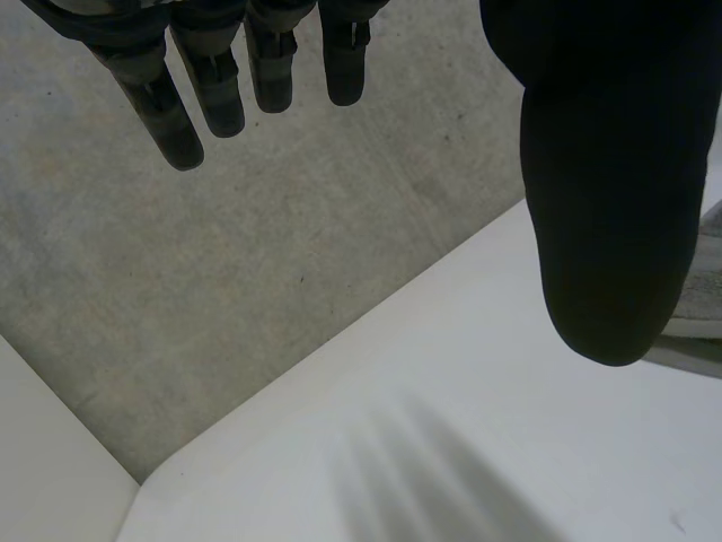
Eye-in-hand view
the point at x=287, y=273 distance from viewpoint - 0.652 m.
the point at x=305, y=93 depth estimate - 0.631 m.
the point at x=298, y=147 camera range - 0.637 m.
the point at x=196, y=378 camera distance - 0.638 m.
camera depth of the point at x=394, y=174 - 0.674 m.
